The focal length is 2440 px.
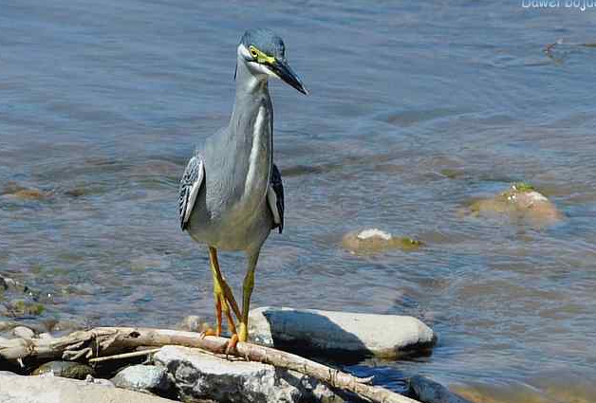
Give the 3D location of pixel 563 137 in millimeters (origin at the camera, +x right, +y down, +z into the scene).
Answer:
(2304, -552, 21169)

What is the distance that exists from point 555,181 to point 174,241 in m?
4.06

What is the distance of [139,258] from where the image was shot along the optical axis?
50.6 ft

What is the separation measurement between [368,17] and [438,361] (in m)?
17.1

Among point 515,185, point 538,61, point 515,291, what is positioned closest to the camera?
point 515,291

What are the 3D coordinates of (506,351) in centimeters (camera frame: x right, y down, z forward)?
(112, 80, 1307)

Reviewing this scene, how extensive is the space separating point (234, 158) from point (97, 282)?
307cm

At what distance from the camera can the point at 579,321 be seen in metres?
13.9

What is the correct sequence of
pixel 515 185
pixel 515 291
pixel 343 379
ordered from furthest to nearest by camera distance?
pixel 515 185 → pixel 515 291 → pixel 343 379

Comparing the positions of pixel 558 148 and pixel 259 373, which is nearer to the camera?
pixel 259 373

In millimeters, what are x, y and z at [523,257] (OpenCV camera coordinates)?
(1473, 366, 15920)

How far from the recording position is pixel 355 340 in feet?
41.8

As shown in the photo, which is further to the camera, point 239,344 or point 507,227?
point 507,227

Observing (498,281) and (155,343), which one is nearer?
(155,343)

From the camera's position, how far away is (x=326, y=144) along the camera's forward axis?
20953 mm

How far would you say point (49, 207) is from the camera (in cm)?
1731

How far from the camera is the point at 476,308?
14358mm

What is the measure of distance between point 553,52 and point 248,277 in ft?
48.6

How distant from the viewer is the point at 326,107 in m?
22.9

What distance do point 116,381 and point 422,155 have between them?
367 inches

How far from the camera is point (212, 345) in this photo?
11626 mm

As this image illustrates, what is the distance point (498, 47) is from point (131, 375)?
16.6 meters

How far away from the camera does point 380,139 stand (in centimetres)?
2123
